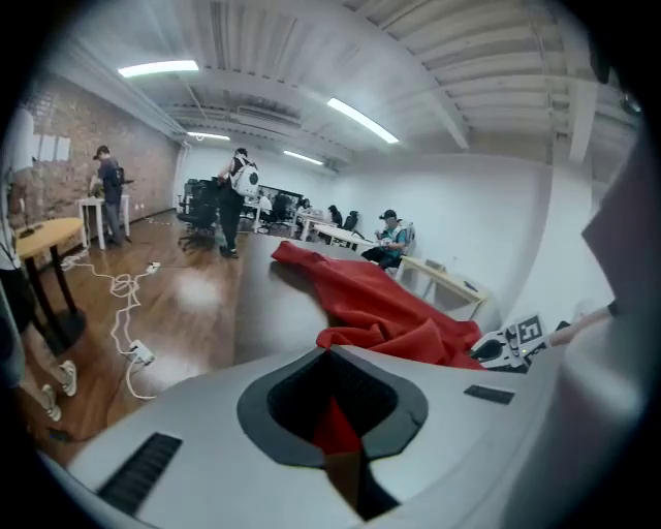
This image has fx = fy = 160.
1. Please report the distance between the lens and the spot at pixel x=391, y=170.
About 3.09 m.
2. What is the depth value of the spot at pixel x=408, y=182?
About 2.75 m.
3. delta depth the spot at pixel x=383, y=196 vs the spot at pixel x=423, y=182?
About 0.88 m.
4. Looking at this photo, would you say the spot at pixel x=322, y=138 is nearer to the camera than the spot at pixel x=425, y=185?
No.
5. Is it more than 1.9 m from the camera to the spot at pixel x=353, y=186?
Yes.
